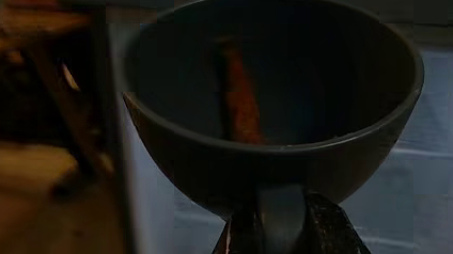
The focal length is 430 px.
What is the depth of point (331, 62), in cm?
16.7
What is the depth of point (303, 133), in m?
0.182
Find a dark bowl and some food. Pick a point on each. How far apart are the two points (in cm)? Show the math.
Dark bowl: pixel (339, 78), depth ≈ 16.6 cm
Food: pixel (240, 115), depth ≈ 15.0 cm
Difference in the image plane ≈ 4.1 cm
Depth difference = 16.6 - 15.0 = 1.6 cm
Straight-line distance = sqrt(difference in the image plane^2 + depth difference^2) = sqrt(4.1^2 + 1.6^2) = 4.4 cm
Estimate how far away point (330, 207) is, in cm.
9.5
